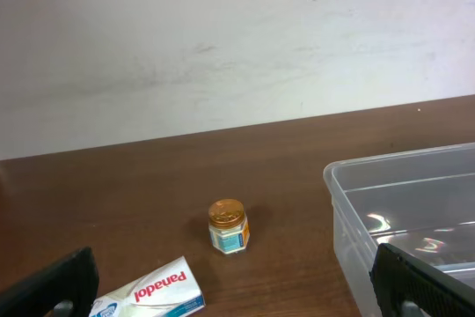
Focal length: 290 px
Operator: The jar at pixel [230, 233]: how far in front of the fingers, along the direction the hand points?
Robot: About 17.1 centimetres.
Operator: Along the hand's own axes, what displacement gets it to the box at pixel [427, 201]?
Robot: 20.0 centimetres to the right, 9.8 centimetres down and 17.8 centimetres forward.
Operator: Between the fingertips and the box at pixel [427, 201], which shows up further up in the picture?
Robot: The box at pixel [427, 201].
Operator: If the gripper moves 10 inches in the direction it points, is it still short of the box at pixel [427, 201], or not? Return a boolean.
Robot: False
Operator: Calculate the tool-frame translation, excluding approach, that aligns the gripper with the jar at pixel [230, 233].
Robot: 0.7 centimetres to the left and 13.5 centimetres down.
